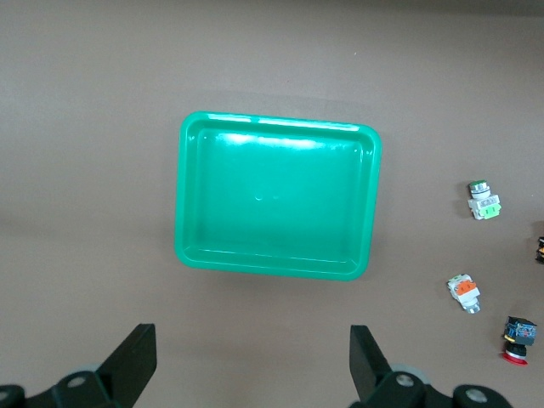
What's the z-distance of the surface at (x=342, y=365) from the camera? Roughly is fine. Spell it out.
=> sixty-one centimetres
Depth of the surface at (x=493, y=206) from the viewer? Roughly is fine. Spell it out.
=> fifty-five centimetres
Need depth of the surface at (x=372, y=348) from the camera. Roughly is fine. Spell it out.
=> thirteen centimetres
If you stretched a string from the surface at (x=257, y=106) straight to the surface at (x=299, y=242), how long would it be? Roughly is fine. Spell it out.
=> twenty-five centimetres
At what distance from the camera does the surface at (x=257, y=106) appear? Roughly is fine. Spell it out.
=> fifty-six centimetres
Tell me the distance from the viewpoint to the surface at (x=194, y=36). Roughly is fine. Spell it out.
=> fifty-four centimetres
In the actual world, the surface at (x=493, y=206) is how far from the surface at (x=372, y=348)? Roughly is fine. Spell it out.
=> fifty-four centimetres
Estimate depth: the surface at (x=103, y=150). Roughly is fine. Spell it out.
=> fifty-seven centimetres
